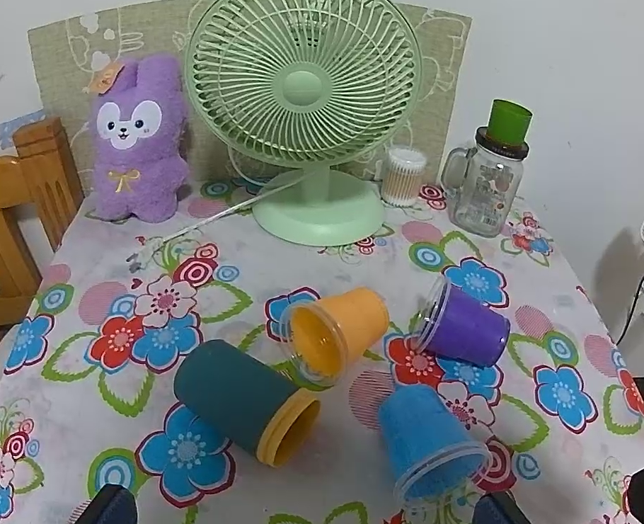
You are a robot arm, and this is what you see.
Report the depth value at point (x=262, y=344). Give it in m. -> Close to 0.414 metres.
Camera-wise, point (x=539, y=148) or point (x=1, y=57), which is closer? -> Point (x=1, y=57), it seems.
I want to know how far point (x=143, y=498) is from point (x=613, y=226). Give it in m. -> I'd say 0.951 metres.
Which is nearer to us in this shot, point (x=143, y=498) or point (x=613, y=226)? -> Point (x=143, y=498) is in front.
From where this photo was taken, how far away is point (x=594, y=503) (m)? -> I'd estimate 0.298 metres.
Please tell me the depth of point (x=545, y=433) as seen from the camera. Give it in m. -> Its depth is about 0.355 metres.
